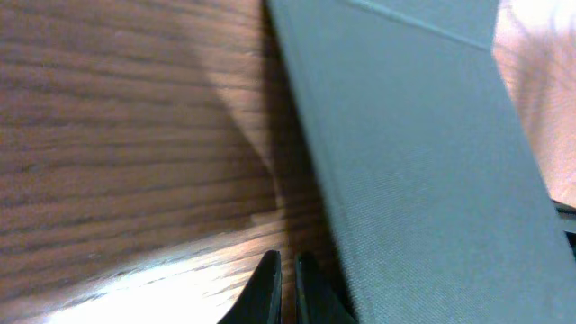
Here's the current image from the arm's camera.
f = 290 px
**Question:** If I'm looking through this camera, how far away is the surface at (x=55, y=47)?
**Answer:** It's about 6.8 centimetres away.

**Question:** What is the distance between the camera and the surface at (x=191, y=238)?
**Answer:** Approximately 9.8 centimetres.

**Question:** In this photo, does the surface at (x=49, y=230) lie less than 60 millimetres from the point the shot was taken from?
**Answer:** No.

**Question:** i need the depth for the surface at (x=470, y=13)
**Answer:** About 19.8 centimetres from the camera.

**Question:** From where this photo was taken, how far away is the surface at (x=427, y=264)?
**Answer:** Roughly 13.1 centimetres.

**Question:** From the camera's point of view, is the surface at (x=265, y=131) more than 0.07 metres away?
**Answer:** Yes.

